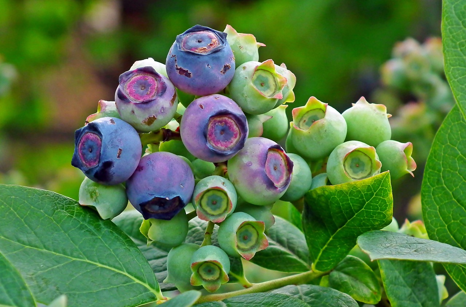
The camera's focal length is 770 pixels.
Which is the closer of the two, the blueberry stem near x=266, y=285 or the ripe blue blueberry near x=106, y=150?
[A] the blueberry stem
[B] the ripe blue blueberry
B
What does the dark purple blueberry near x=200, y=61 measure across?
15 mm
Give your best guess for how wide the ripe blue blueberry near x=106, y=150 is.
14 mm
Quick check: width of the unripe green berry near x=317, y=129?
12 mm
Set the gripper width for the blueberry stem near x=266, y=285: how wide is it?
2 mm
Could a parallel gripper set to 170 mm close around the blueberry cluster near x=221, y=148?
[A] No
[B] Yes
B
